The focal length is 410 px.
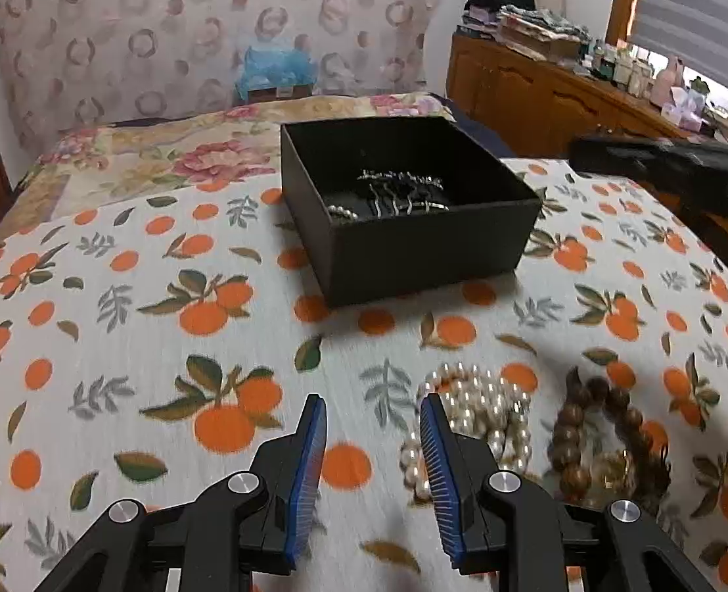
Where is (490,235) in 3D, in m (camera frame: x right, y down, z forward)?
(0.070, -0.034, 0.217)

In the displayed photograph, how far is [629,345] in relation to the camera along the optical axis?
0.216 m

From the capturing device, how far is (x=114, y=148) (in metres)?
1.003

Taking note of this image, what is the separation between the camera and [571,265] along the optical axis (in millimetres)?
266

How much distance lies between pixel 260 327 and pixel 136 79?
1977mm

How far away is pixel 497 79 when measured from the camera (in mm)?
1719

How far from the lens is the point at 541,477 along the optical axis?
0.155 m

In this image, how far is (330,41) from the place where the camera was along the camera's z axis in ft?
5.727

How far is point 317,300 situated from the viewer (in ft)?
0.729

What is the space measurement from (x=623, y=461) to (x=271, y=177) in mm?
309

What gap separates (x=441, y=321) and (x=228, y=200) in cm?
18.0

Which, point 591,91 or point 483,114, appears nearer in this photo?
point 591,91

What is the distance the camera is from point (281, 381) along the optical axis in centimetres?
18.3

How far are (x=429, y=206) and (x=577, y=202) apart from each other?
169 millimetres

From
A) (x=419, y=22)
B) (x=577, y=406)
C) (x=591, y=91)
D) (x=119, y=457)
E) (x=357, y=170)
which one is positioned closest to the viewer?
(x=119, y=457)

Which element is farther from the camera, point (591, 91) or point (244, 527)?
point (591, 91)

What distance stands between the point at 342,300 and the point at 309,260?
44 millimetres

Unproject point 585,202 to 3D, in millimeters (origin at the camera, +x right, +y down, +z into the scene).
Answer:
(211, -90, 339)

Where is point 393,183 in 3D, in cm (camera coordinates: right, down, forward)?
(2.2, -8.4, 29.5)

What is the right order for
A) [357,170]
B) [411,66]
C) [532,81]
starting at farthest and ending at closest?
[411,66]
[532,81]
[357,170]

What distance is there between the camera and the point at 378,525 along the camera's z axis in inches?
5.48

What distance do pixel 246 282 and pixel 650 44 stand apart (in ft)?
6.814

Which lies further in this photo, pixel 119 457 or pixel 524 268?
pixel 524 268
